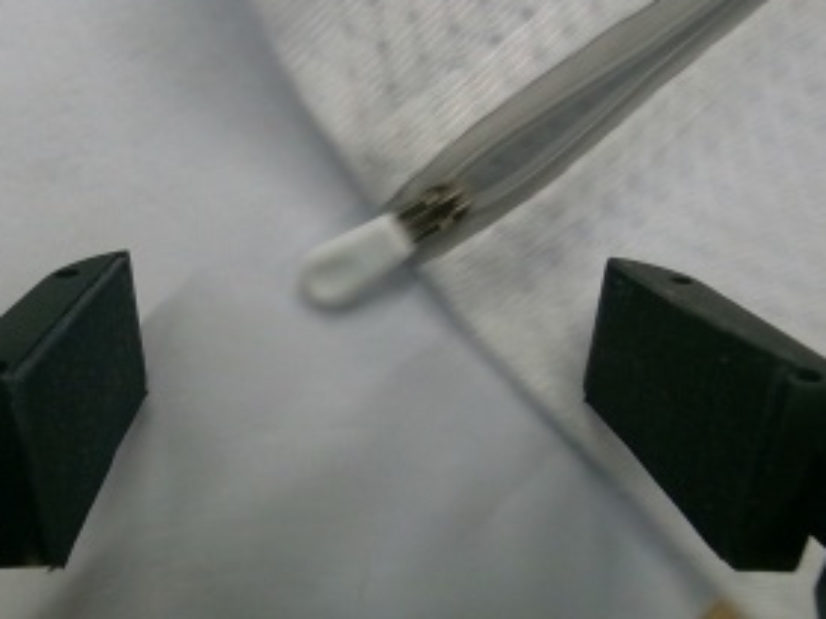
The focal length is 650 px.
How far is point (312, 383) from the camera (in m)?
0.11
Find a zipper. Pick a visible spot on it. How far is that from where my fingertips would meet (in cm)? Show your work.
Where the fingertips would meet: at (380, 322), depth ≈ 11.2 cm
Zipper: at (546, 125), depth ≈ 12.1 cm
Ahead = object depth - fingertip depth = 12.1 - 11.2 = 0.9 cm
Right of the fingertips ≈ 3.2 cm
Down from the fingertips ≈ -3.7 cm
Straight-line distance = √(ahead² + right² + down²) = √(0.9² + 3.2² + (-3.7)²) = 5.0 cm
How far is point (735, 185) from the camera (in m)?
0.12
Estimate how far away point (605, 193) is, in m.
0.12
